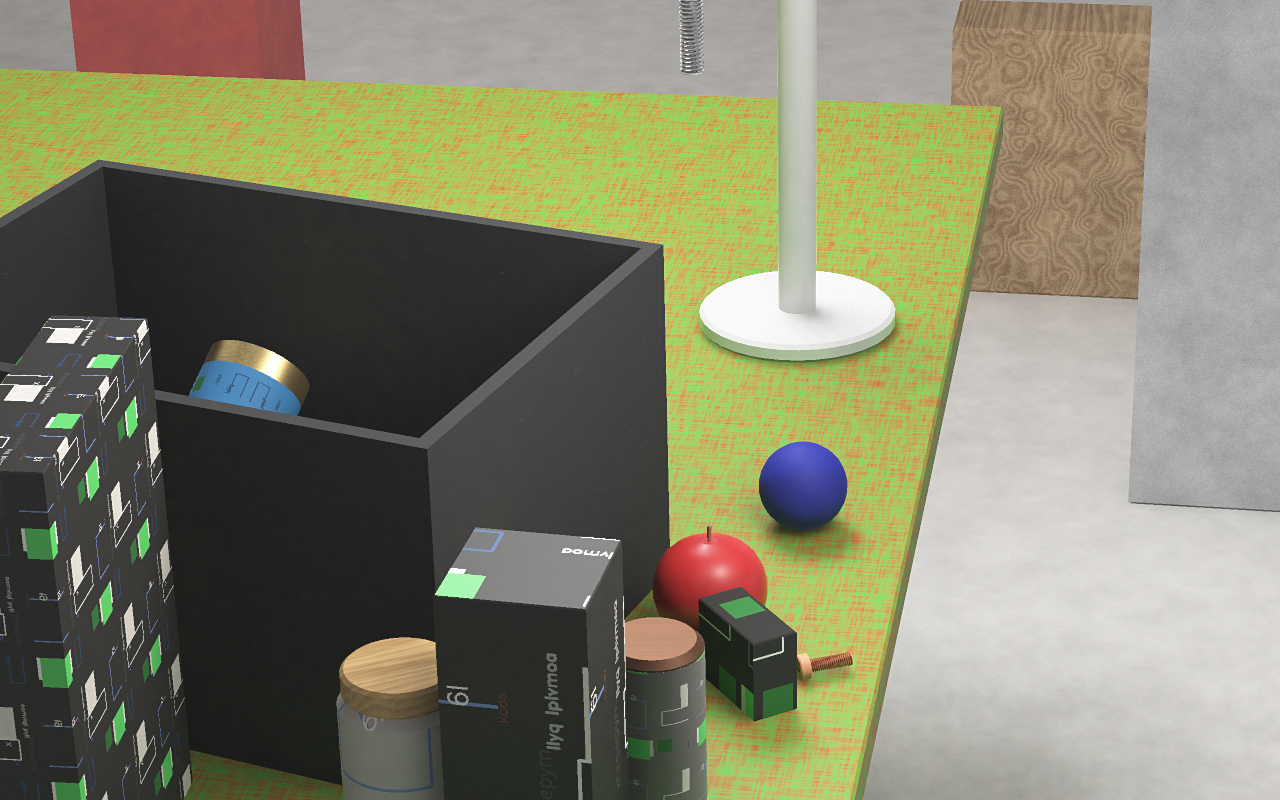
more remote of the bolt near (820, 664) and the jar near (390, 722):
The bolt
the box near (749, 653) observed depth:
1.77 metres
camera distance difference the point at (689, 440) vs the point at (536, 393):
0.39 metres
